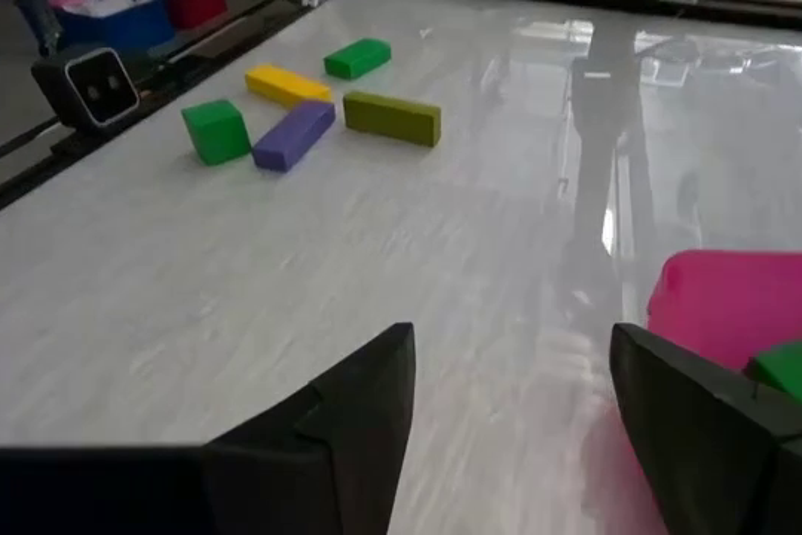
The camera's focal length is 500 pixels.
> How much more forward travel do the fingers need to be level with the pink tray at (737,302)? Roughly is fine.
8 cm
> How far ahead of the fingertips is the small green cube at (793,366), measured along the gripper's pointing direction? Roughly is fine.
7 cm
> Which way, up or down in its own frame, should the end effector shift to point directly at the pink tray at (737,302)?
Down
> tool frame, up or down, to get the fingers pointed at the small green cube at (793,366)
Down
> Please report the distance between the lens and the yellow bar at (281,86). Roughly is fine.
39 cm
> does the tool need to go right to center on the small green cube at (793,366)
Yes
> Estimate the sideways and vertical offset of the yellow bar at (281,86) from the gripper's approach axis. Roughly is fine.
15 cm to the left and 6 cm up
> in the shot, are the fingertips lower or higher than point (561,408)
Higher
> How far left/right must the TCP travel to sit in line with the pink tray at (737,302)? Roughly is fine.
9 cm to the right
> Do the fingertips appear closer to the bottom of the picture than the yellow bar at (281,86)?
Yes
